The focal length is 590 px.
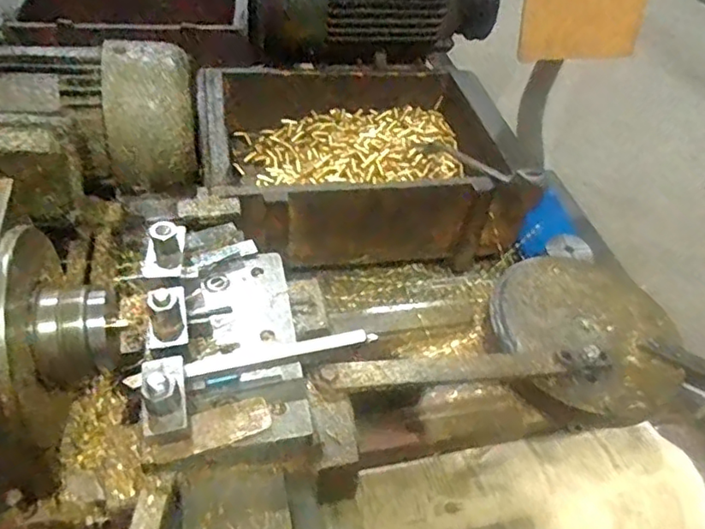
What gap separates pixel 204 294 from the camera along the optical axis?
0.489m

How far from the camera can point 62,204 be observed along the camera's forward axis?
0.630m

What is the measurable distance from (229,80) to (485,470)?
0.696 meters

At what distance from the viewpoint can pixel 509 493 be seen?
55.4 centimetres

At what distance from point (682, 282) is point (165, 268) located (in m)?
2.014

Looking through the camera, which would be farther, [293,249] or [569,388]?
[293,249]

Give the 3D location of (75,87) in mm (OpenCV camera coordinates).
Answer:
(-292, -187, 639)

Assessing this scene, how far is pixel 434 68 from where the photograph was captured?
0.958 m

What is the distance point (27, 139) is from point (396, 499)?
19.49 inches

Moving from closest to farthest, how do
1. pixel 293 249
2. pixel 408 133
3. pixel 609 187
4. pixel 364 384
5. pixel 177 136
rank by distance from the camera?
1. pixel 364 384
2. pixel 177 136
3. pixel 293 249
4. pixel 408 133
5. pixel 609 187

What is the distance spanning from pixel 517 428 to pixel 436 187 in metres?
0.319

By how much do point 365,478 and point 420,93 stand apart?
64.8cm

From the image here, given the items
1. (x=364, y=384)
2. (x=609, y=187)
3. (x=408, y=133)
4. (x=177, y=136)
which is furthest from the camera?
(x=609, y=187)

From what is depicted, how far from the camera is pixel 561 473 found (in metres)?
0.566

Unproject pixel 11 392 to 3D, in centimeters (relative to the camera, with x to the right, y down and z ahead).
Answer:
(-20.2, 7.6, 36.0)

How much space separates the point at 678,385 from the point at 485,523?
0.218 metres

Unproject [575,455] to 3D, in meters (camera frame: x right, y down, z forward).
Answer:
(0.223, 0.191, 0.583)

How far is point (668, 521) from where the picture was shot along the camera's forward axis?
0.561 metres

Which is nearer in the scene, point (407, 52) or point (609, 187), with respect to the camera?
point (407, 52)

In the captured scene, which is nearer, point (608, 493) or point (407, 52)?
point (608, 493)

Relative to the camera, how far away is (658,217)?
2.426 meters

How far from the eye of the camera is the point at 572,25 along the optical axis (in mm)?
853

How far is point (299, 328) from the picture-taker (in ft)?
1.791
